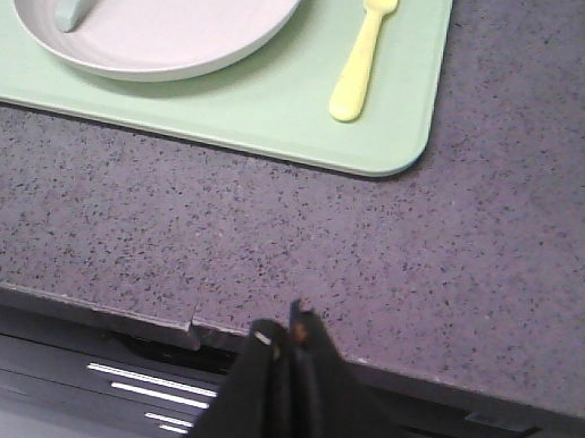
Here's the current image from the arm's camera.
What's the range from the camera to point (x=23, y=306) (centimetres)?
about 34.5 centimetres

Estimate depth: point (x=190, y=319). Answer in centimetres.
about 31.1 centimetres

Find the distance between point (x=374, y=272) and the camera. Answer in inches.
about 12.8 inches

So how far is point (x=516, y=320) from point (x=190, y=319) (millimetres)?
about 178 millimetres

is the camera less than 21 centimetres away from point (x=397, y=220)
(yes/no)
no

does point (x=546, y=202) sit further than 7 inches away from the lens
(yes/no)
yes

